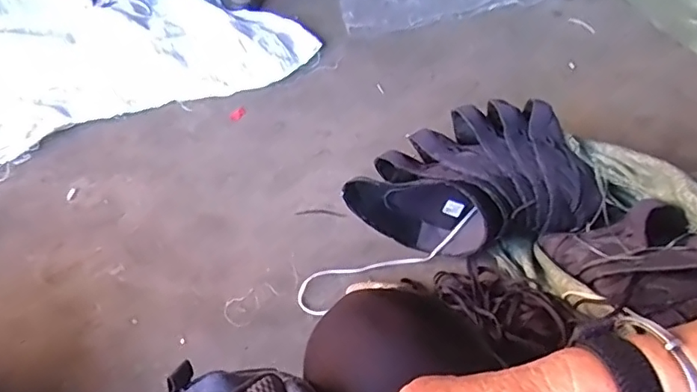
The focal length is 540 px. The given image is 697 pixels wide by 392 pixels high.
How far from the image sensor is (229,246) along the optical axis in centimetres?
89.7

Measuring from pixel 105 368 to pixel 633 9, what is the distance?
1.387 metres

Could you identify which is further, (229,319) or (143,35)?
(143,35)

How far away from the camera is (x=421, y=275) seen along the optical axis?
0.878 m

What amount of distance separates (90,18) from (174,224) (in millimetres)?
555

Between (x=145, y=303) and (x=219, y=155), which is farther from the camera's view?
(x=219, y=155)

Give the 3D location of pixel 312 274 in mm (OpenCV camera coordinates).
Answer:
(-57, 125, 867)

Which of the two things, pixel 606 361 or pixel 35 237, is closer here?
pixel 606 361

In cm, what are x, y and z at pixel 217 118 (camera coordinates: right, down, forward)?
(-25.2, -14.9, 104.4)

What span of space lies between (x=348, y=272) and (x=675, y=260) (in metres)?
0.465

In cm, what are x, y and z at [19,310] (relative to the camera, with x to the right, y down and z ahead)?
(-49.1, 17.0, 80.8)

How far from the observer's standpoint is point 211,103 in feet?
3.495

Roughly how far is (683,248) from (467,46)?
68.3 centimetres

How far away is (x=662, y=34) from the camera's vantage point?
4.313 ft

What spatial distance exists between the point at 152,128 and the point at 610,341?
91.5 centimetres

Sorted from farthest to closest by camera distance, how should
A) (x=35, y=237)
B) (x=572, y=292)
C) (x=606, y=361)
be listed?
(x=35, y=237) → (x=572, y=292) → (x=606, y=361)

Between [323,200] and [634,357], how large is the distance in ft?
2.320

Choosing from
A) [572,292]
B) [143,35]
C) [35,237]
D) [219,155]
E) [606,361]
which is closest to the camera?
[606,361]

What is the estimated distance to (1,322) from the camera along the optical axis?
796 mm

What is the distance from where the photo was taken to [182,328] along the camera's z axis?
80.3cm

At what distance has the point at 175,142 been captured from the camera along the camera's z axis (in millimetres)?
1005

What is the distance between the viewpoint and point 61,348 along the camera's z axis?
30.69 inches

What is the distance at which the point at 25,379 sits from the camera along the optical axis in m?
0.750
